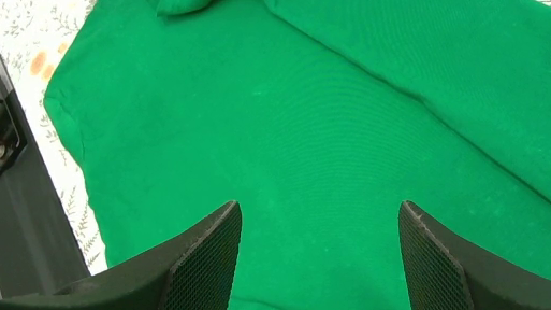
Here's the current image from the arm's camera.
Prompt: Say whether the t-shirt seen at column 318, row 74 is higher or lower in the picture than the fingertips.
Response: higher

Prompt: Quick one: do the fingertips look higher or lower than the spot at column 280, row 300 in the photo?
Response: higher

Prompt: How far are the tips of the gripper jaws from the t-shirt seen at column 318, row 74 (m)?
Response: 0.199

